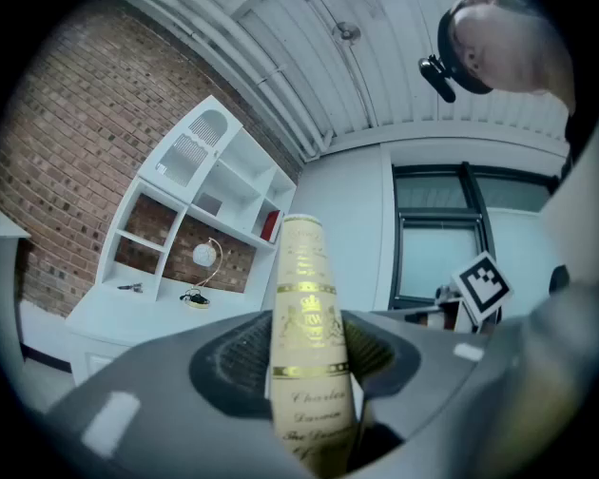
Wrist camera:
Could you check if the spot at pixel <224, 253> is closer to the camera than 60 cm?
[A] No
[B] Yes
A
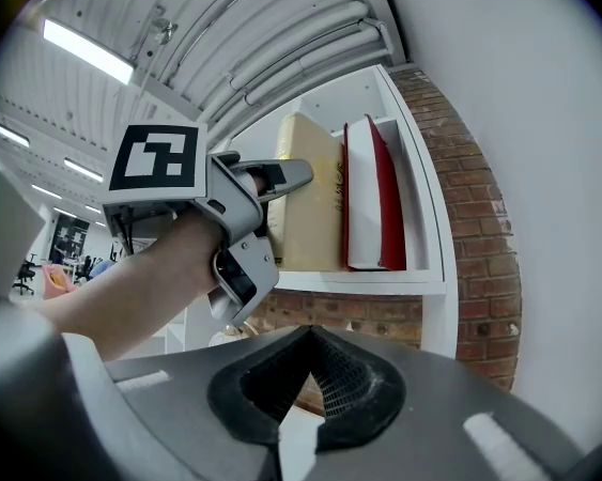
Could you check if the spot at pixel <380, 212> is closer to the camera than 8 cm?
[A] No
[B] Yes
A
